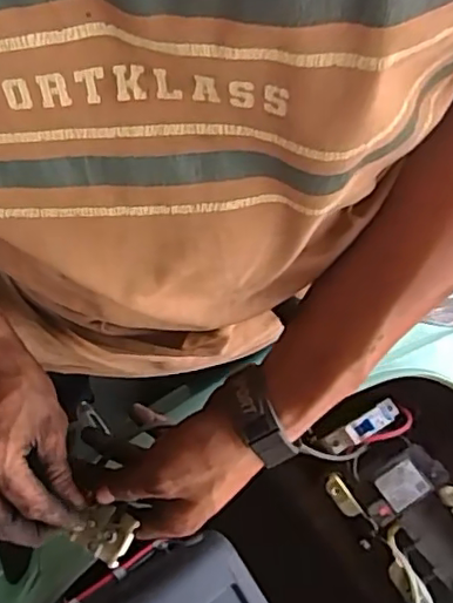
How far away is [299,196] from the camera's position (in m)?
0.288

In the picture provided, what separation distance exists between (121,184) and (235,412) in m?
0.174

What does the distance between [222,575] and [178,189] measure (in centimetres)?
40.4

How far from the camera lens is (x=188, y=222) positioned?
305mm

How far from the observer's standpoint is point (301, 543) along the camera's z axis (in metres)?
0.689

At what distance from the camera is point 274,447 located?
0.400m

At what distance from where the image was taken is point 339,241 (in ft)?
1.289

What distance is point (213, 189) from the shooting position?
29.1 centimetres

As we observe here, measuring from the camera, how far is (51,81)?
242mm

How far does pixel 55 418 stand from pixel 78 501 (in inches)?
2.34

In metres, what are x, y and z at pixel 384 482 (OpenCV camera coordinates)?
(0.149, 0.177, 0.668)

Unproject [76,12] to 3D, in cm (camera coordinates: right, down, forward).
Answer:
(-4.9, -9.4, 21.8)

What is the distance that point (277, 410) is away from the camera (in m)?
0.395

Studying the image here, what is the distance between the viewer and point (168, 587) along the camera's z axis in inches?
21.72

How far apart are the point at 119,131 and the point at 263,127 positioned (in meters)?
0.057

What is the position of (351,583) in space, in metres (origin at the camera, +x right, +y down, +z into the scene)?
(0.125, 0.292, 0.701)
